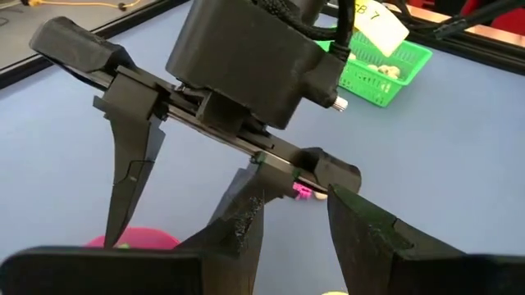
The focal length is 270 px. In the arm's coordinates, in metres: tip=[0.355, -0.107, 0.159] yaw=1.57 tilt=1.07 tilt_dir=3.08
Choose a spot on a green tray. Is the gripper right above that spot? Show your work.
Green tray: at (369, 83)
Spot straight below the gripper: (256, 294)
Offset right in the picture ≈ 0.151 m
Offset up in the picture ≈ 0.259 m
Picture right, in the arm's axes = (cos(yaw), sin(yaw)) = (cos(1.57), sin(1.57)) = (0.001, 1.000)
Picture up, in the arm's axes = (-sin(yaw), cos(yaw)) = (-1.000, 0.001)
Move = offset right * picture right + offset up * picture up = 0.151 * (0.001, 1.000) + 0.259 * (-1.000, 0.001) = (-0.259, 0.151) m
Target = tip + move = (0.355, -0.107) + (-0.259, 0.151) = (0.096, 0.044) m
Distance to move = sqrt((-0.259)^2 + 0.151^2) = 0.300 m
Lined up (within 0.02 m)? 0.300 >= 0.02, so no
